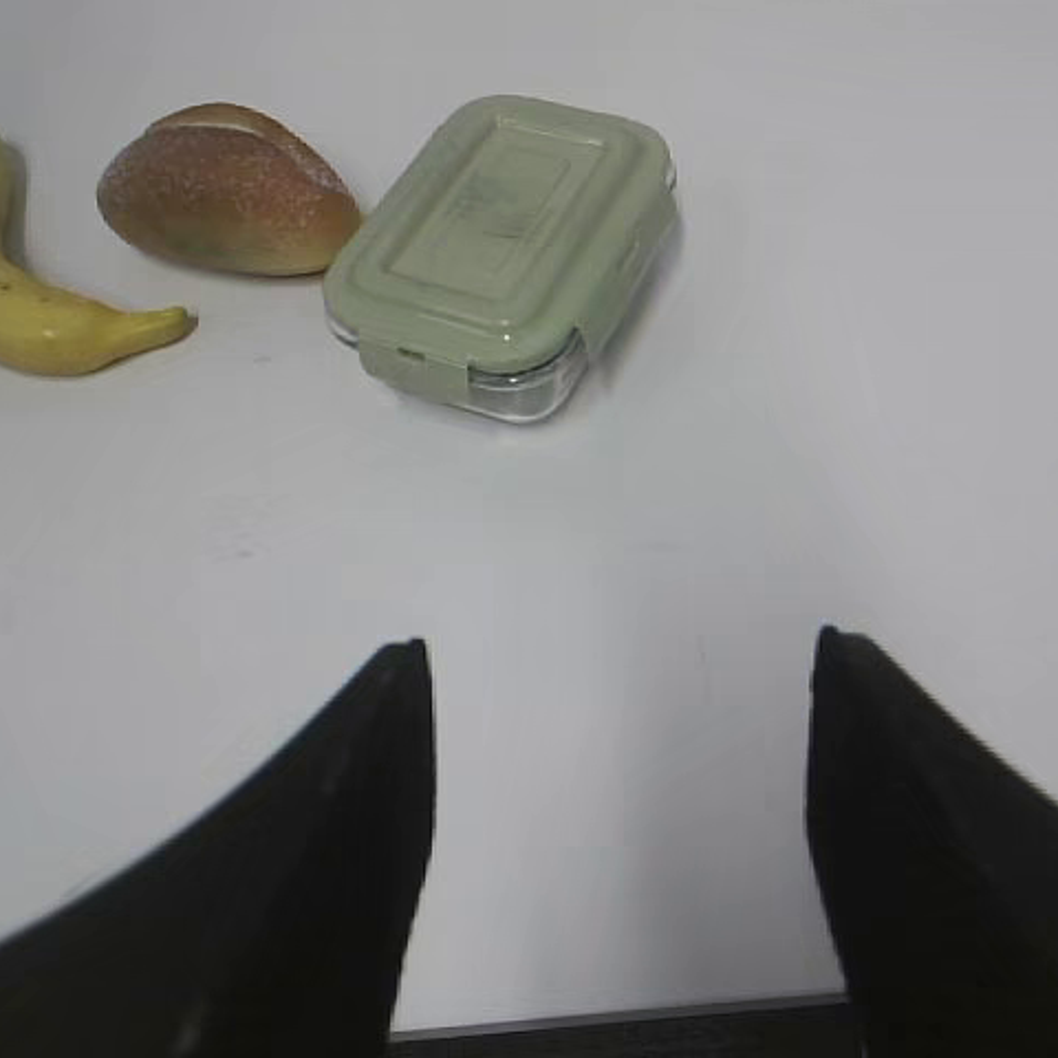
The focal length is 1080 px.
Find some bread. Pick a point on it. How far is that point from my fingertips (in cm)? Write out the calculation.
Where the fingertips would meet: at (619, 715), depth ≈ 12.1 cm
Bread: at (219, 188), depth ≈ 44.8 cm
Forward = object depth − fingertip depth = 44.8 − 12.1 = 32.7 cm
Right of the fingertips ≈ -16.8 cm
Down from the fingertips ≈ -14.9 cm
Distance = √(forward² + right² + down²) = √(32.7² + (-16.8)² + (-14.9)²) = 39.7 cm
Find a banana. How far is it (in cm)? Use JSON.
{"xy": [38, 329], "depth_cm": 44.4}
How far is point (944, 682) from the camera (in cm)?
35.9
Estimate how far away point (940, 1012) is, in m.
0.081
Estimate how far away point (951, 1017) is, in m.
0.078
